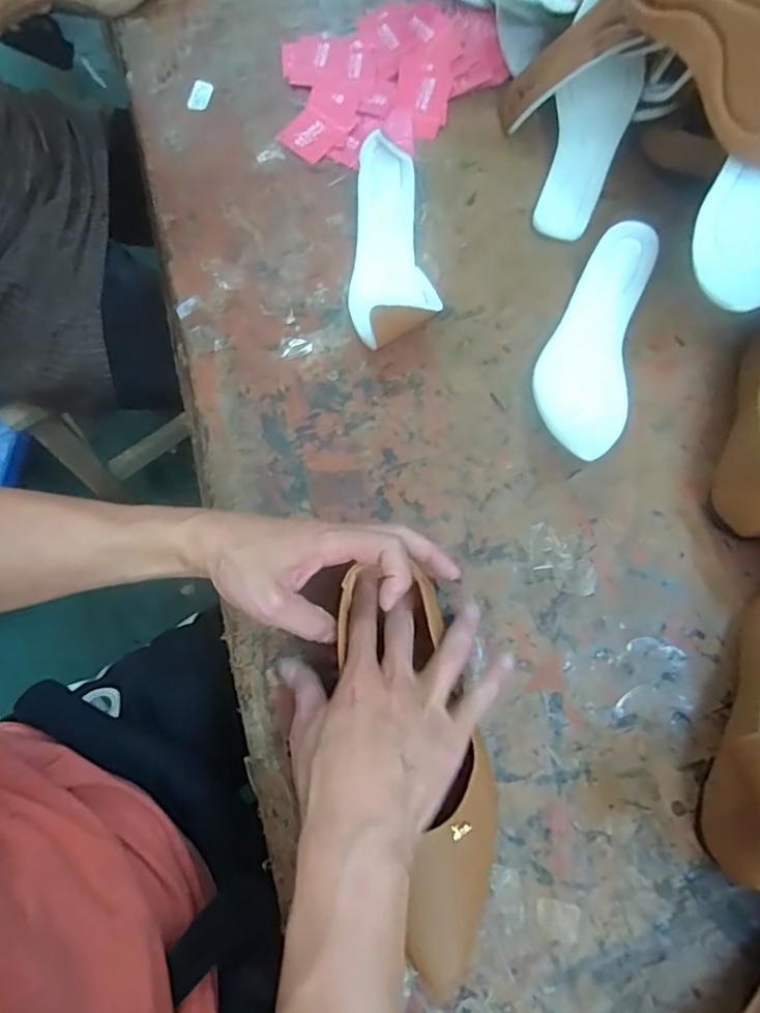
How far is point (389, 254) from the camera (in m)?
0.491
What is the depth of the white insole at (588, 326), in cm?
49.9
